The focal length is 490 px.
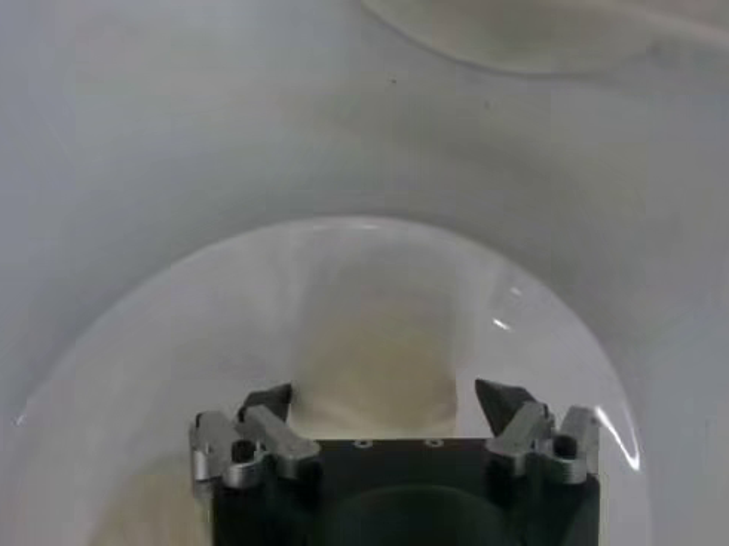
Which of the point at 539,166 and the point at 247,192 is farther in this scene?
the point at 539,166

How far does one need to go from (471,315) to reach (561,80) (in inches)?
5.58

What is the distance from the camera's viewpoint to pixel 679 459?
0.290 m

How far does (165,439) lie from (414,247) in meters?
0.146

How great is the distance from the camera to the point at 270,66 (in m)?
0.238

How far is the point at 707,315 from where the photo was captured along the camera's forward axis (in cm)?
29.3

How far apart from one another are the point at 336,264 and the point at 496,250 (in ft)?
0.305

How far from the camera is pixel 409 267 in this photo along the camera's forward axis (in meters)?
0.231

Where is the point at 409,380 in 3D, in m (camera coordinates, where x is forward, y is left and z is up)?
(0.244, -0.022, -0.054)

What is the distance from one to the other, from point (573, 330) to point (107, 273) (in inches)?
8.89

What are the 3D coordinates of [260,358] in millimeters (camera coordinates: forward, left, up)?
(230, 49, -40)

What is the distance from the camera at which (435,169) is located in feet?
0.840

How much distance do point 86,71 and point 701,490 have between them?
0.408m

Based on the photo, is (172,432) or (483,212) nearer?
(172,432)

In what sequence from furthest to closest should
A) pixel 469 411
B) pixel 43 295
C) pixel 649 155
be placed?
pixel 649 155
pixel 469 411
pixel 43 295

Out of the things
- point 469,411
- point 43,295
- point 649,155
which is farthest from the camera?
point 649,155

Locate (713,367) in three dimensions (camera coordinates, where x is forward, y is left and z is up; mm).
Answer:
(295, -213, -58)

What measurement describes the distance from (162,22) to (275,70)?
0.055 m

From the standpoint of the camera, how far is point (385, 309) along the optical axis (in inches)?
9.32

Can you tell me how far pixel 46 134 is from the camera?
21.8cm

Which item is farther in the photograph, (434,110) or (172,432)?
(434,110)

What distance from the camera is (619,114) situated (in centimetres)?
27.9

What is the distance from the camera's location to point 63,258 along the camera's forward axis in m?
0.220
